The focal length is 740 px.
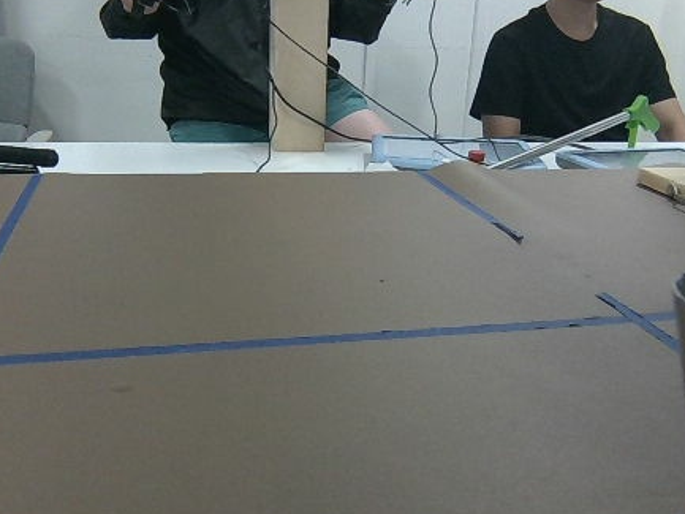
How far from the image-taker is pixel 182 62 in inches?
66.54

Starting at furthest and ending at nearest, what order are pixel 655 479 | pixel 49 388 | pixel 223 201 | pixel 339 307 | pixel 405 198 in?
pixel 405 198, pixel 223 201, pixel 339 307, pixel 49 388, pixel 655 479

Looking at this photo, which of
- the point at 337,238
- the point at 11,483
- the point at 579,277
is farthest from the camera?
the point at 337,238

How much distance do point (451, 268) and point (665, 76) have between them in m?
1.632

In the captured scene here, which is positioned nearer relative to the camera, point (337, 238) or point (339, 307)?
point (339, 307)

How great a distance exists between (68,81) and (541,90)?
1.521 metres

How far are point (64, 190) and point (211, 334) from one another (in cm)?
33.7

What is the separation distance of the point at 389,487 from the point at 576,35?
5.861 feet

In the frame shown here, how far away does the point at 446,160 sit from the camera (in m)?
1.248

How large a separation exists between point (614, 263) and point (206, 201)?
35.4 cm

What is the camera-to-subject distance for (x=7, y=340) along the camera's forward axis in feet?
1.304

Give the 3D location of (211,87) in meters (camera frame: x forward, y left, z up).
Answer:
(1.670, 0.298, 0.384)

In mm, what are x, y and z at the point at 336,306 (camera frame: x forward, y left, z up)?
(462, 4, -31)

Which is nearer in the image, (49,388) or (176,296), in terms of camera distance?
(49,388)

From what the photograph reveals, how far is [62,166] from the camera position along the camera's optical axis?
47.19 inches

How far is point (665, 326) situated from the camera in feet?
1.502

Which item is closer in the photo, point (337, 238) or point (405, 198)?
point (337, 238)

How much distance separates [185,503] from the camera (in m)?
0.280

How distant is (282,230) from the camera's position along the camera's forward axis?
1.977ft

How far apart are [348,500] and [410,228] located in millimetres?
362

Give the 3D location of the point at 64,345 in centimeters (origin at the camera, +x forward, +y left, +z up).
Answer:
(39.7, 15.0, -4.8)

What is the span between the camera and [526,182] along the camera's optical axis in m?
0.796

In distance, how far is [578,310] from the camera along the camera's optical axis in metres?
0.475
